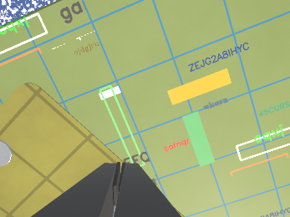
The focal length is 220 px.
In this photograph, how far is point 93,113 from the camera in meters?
0.186

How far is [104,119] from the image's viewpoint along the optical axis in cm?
18.8

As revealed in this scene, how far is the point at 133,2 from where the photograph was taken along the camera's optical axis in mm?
163

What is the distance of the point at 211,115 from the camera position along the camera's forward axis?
19.0cm

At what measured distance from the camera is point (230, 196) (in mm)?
213

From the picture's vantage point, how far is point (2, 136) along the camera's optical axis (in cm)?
18.8

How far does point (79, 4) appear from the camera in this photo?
16.2 cm

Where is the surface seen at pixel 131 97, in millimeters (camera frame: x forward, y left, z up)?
(183, 11, 10)

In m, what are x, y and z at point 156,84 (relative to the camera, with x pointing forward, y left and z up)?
(0.181, -0.009, 0.020)

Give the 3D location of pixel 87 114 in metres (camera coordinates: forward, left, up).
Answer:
(0.186, 0.049, -0.005)

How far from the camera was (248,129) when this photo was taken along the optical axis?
19.5 cm

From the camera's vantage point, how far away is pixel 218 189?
0.210 m
